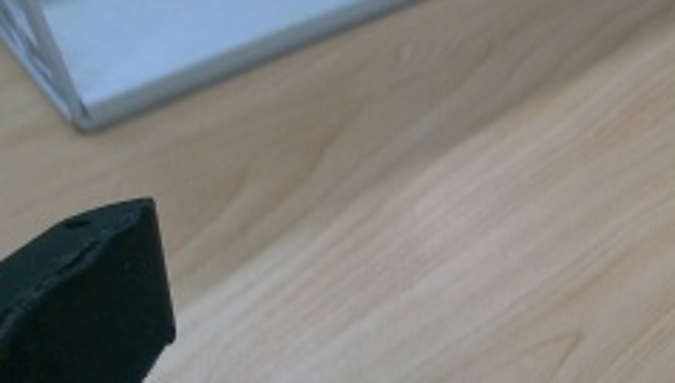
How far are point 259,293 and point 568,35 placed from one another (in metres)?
0.22

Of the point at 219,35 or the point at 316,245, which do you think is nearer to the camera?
the point at 316,245

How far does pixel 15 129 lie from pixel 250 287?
125 millimetres

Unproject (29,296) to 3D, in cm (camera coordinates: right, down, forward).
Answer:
(-3.2, 1.1, 6.8)

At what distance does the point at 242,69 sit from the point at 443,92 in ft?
0.30

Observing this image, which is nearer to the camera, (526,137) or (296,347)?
(296,347)

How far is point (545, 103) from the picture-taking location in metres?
0.28

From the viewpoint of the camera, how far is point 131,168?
9.74 inches

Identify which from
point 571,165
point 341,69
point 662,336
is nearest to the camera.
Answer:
point 662,336

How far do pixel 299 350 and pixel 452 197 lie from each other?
0.280 feet

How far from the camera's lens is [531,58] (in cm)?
30.1

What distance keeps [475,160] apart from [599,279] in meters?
0.07

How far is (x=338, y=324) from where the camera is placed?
0.20 meters

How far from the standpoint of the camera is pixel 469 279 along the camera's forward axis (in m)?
0.21

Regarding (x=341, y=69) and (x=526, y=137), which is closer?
(x=526, y=137)

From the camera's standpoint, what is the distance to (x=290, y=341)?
0.19m

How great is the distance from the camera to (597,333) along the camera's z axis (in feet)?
0.63

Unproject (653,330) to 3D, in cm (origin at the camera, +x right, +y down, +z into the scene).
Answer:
(10.6, 4.7, 19.2)

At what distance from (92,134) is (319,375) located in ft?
0.46

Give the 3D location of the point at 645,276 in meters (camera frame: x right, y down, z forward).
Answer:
(0.111, 0.031, 0.207)

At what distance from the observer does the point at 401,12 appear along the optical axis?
0.33 meters

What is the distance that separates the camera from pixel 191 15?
29.2 centimetres

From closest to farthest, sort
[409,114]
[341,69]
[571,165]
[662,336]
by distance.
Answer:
[662,336], [571,165], [409,114], [341,69]
